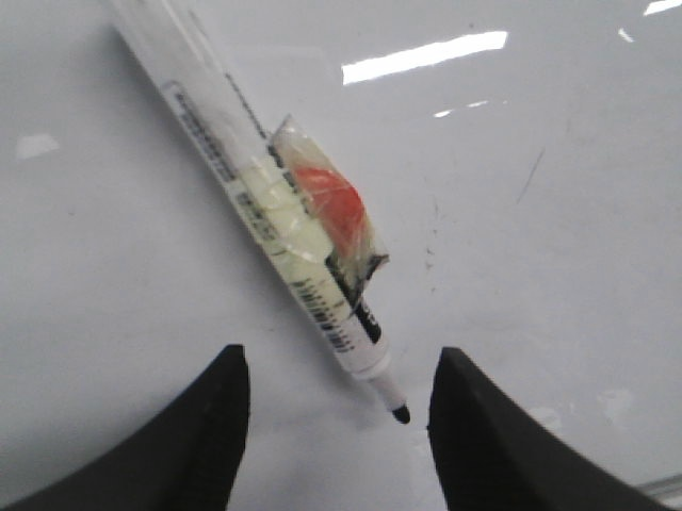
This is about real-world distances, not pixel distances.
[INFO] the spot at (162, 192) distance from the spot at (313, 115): 2 in
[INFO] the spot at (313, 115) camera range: 6 in
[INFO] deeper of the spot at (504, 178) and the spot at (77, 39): The spot at (504, 178)
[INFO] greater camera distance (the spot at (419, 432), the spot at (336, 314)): The spot at (419, 432)
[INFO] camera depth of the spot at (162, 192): 6 in
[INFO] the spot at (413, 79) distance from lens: 5 in
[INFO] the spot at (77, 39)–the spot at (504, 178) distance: 5 in
